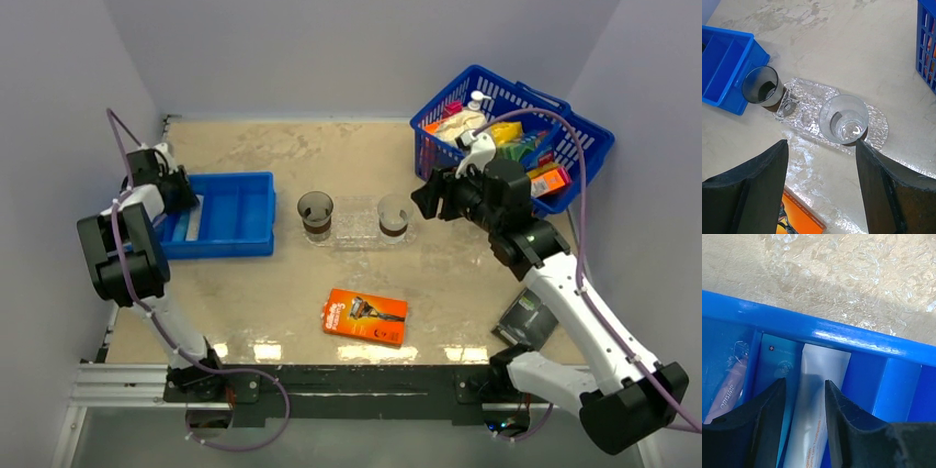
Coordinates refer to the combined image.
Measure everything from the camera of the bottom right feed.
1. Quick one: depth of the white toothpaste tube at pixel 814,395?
The depth is 6.0 in.
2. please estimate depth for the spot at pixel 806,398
The spot at pixel 806,398 sits about 6.0 in away.
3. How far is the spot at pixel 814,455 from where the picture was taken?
Depth: 6.1 in.
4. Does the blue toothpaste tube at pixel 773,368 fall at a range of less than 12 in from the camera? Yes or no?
yes
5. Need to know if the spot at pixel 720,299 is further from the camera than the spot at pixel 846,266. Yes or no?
no
